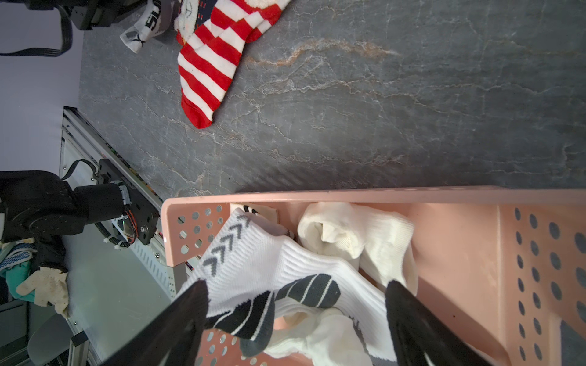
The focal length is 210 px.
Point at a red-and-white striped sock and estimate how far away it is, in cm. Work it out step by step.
Location: (210, 55)
Edge pixels: (194, 32), (239, 61)
Apparent size = √((239 − 194)² + (61 − 32)²) = 54 px
Real size ≈ 6.4 cm
Depth = focal length × real size ÷ apparent size = 210 × 6.4 ÷ 54 = 24.9 cm
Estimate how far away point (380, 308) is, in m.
0.153
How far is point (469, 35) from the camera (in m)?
0.152
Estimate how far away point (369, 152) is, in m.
0.191
